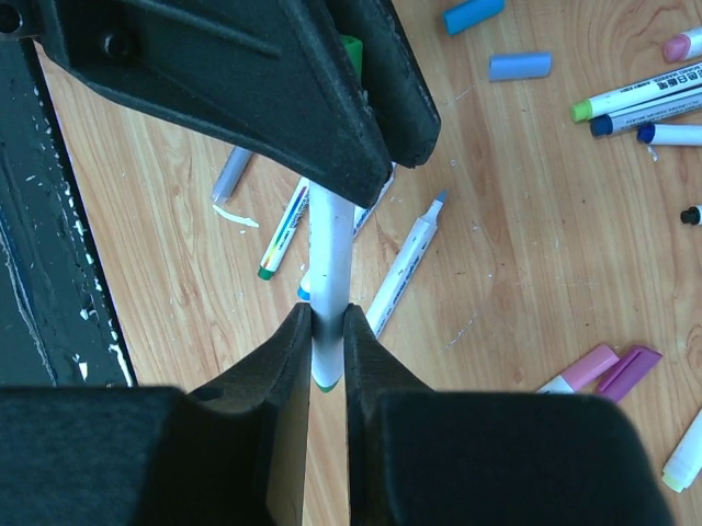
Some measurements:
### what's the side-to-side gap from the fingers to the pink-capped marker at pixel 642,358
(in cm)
Around 16.8cm right.

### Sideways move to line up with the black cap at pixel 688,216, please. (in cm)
Probably 18.4cm right.

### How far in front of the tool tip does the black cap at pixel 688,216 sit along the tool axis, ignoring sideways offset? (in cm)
Approximately 7.9cm.

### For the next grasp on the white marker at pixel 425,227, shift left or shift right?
From what I can see, right.

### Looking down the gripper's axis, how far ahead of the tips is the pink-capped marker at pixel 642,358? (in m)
About 0.027m, forward only.

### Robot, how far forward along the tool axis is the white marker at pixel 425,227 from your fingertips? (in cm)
Estimated 9.0cm.

